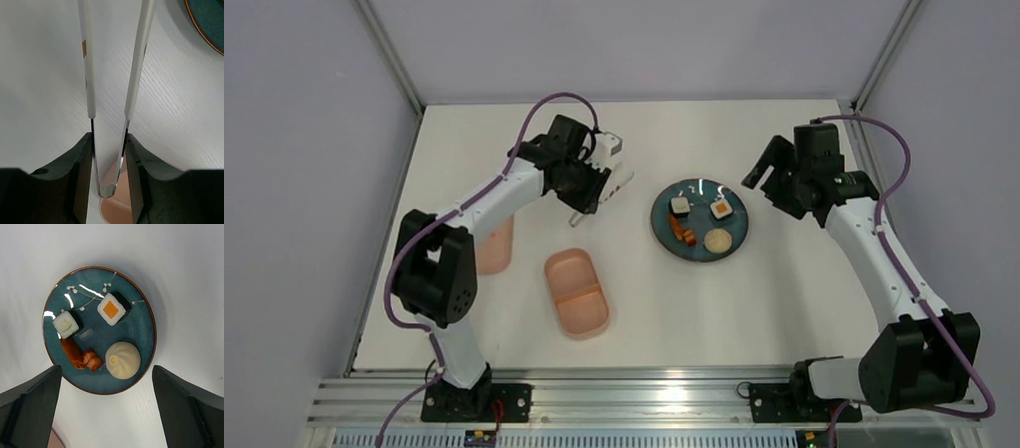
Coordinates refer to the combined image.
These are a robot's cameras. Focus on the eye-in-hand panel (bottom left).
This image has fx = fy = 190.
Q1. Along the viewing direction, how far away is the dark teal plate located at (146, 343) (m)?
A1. about 0.29m

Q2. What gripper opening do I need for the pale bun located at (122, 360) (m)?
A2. about 0.05m

